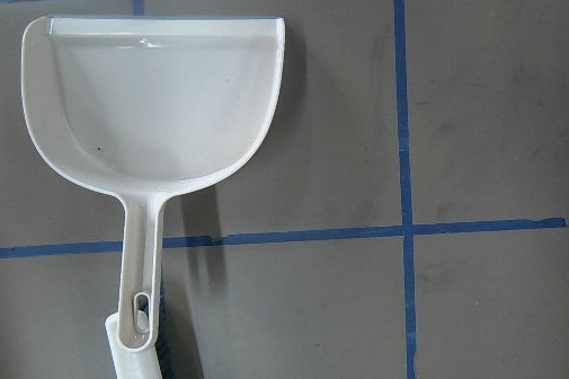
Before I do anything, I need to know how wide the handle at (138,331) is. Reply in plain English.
About 3.2 centimetres, judging by the image.
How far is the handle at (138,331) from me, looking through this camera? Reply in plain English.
It's about 42.8 centimetres away.
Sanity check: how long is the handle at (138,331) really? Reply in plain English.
12.3 centimetres or so.
